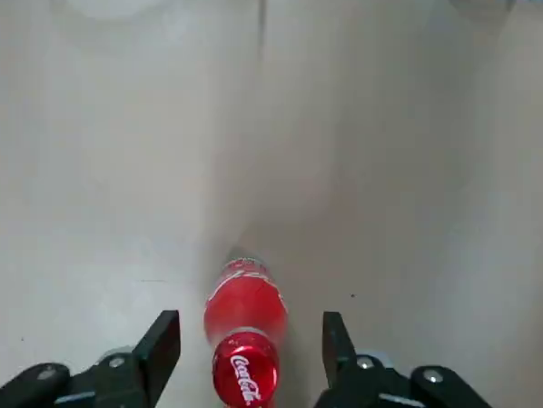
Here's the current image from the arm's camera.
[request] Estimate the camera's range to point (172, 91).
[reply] Approximately 321 millimetres.
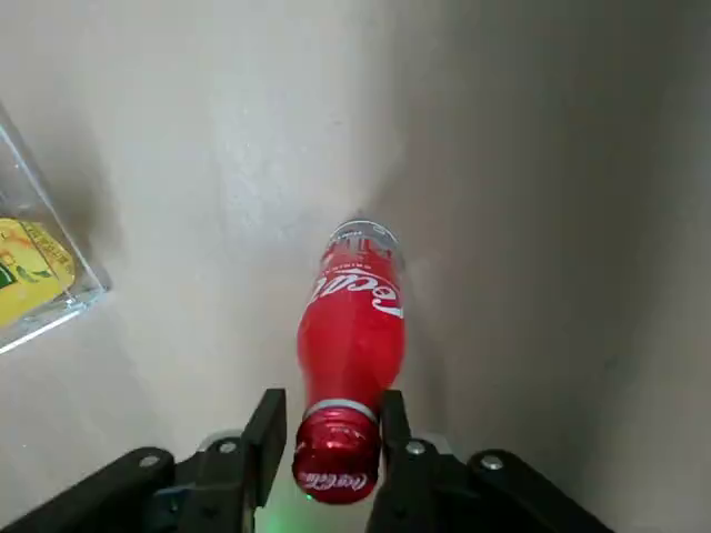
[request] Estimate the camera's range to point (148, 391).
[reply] Approximately 365 millimetres.
